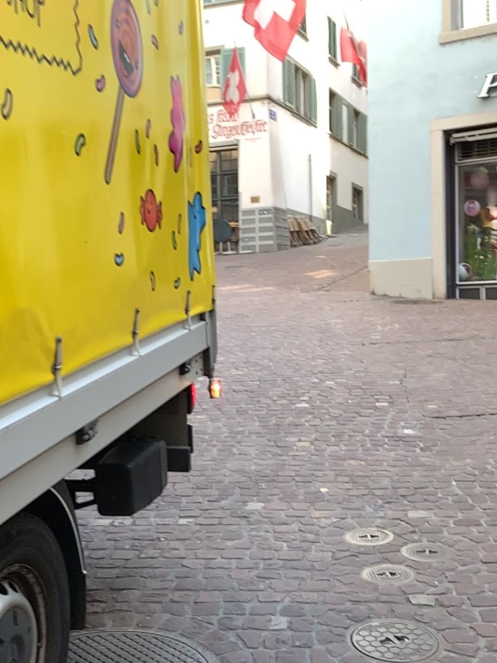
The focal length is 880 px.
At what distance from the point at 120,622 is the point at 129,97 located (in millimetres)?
1721

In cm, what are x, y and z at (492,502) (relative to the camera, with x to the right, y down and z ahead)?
(111, 78, 406)

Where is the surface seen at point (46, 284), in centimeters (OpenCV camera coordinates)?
(-48, -11, 207)

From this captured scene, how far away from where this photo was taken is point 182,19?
302 cm

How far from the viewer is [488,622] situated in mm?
2882

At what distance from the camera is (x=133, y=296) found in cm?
274

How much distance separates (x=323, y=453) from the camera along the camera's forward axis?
4.93m

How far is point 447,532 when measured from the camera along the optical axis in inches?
147

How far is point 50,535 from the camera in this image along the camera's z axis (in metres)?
2.34

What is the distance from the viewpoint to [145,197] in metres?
2.81

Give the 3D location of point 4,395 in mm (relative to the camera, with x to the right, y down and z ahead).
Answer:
(-527, 138, 1899)

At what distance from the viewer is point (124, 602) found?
314 centimetres

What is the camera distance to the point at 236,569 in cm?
340
